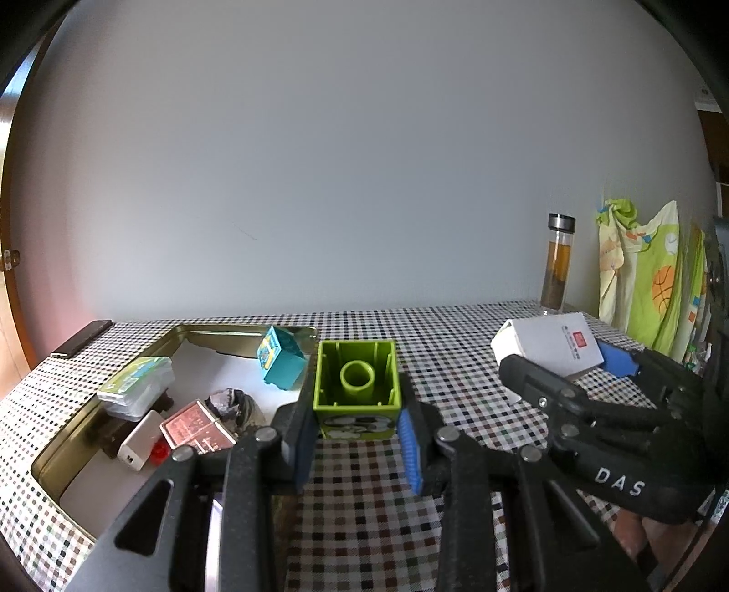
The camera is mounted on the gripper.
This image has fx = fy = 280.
Looking through the camera, the green block at x=357, y=382 is about 11.0 centimeters away.
The offset in depth of the teal block at x=280, y=359 relative to the red-brown card pack at x=197, y=429 is 9.9 centimeters.
The difference in camera distance, the checked desk at x=455, y=364 minus the spot at pixel x=133, y=372, is 13.8 centimeters.
The distance between the lens and the small white box at x=140, y=439 is 14.3 centimeters.
